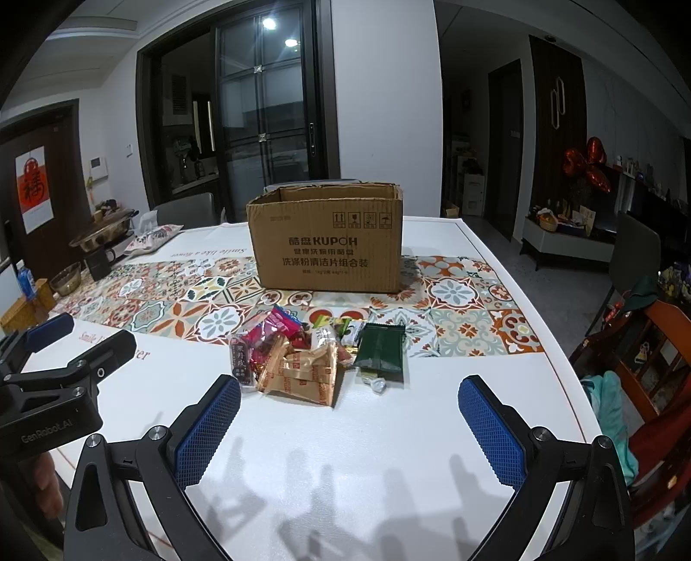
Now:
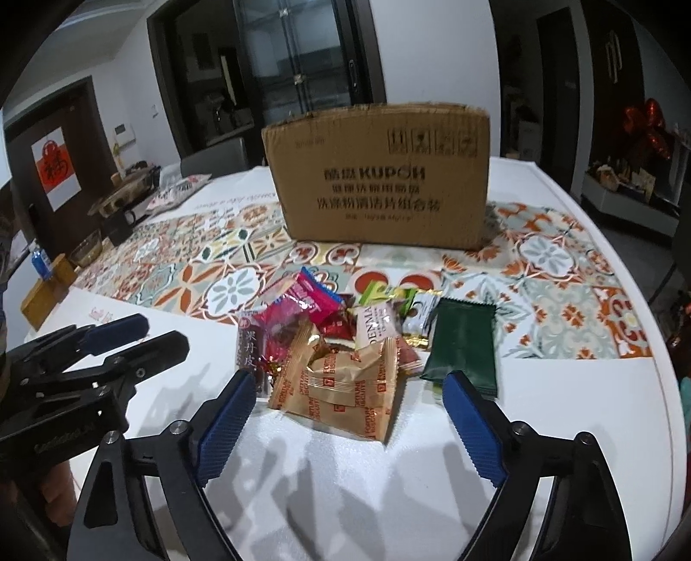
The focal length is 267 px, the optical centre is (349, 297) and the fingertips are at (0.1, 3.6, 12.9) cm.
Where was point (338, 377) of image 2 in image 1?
[302, 362]
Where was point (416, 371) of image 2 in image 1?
[349, 365]
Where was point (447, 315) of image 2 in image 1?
[369, 332]
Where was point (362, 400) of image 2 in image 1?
[316, 377]
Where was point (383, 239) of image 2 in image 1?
[329, 287]
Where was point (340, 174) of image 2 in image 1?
[300, 241]
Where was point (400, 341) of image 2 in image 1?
[338, 346]
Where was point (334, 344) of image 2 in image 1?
[297, 350]
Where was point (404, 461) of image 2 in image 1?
[345, 417]
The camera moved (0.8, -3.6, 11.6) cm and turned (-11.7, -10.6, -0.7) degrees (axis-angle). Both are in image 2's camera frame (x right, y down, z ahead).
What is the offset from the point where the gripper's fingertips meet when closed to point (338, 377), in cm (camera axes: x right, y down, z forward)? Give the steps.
Same point in image 1: (302, 362)
Lens distortion: small
Corrected for the turn = (302, 362) rotated by (11.7, 10.6, 0.7) degrees = (352, 305)
Parallax in y = 305 - 377 = -72 px
Pixels from centre = 305 - 297 = 8 px
Depth = (focal length * move down - pixels from centre * move ahead) / parallax = (267 * (-3.6) - 8 * 11.6) / (-72) = (-961.2 - 92.8) / (-72) = -1054 / (-72) = 14.6 cm
Right of the camera = (x - centre x) * depth / focal length = (338 - 349) * 14.6 / 267 = -0.6 cm
Down from the camera = (y - centre y) * depth / focal length = (377 - 297) * 14.6 / 267 = 4.4 cm
Offset = (right, down, depth) - fingertips = (-0.6, 4.4, 14.6) - (0.1, 3.6, 12.9) = (-0.7, 0.8, 1.7) cm
Is that point where the fingertips would close? maybe
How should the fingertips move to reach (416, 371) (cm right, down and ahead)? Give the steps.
Same point in image 1: (349, 365)
Lens distortion: small
Corrected for the turn = (349, 365) rotated by (11.7, 10.6, 0.7) degrees = (398, 310)
Parallax in y = 310 - 371 = -61 px
Pixels from centre = 310 - 297 = 13 px
Depth = (focal length * move down - pixels from centre * move ahead) / parallax = (267 * (-3.6) - 13 * 11.6) / (-61) = (-961.2 - 150.8) / (-61) = -1112 / (-61) = 18.2 cm
Right of the camera ≈ 4.8 cm
Down from the camera ≈ 5.3 cm
Offset = (right, down, depth) - fingertips = (4.8, 5.3, 18.2) - (0.1, 3.6, 12.9) = (4.7, 1.7, 5.3) cm
Is that point where the fingertips would close? no
